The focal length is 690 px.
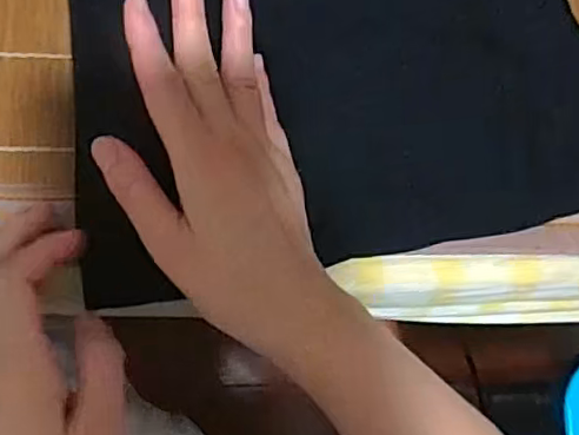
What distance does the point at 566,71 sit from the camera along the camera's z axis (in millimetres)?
368

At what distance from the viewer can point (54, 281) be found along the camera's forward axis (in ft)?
1.014

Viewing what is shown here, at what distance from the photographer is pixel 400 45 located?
35.9 cm

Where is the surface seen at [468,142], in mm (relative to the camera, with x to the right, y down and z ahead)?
(87, -38, 354)

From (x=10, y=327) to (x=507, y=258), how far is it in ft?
0.792

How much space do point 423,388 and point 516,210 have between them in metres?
0.114

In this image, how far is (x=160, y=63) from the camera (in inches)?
11.57

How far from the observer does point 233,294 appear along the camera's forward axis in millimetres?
279

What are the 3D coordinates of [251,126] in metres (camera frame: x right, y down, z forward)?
(-0.018, -0.041, 0.311)

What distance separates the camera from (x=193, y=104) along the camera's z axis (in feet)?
0.963

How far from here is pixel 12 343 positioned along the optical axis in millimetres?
265

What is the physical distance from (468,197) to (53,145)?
8.18 inches

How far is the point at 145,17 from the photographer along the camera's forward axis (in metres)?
0.292

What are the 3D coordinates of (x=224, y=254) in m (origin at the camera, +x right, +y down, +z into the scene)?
(-0.028, 0.015, 0.280)

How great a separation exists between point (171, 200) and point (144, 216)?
1.3 centimetres

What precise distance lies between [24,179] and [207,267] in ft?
0.366

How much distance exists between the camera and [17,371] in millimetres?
262
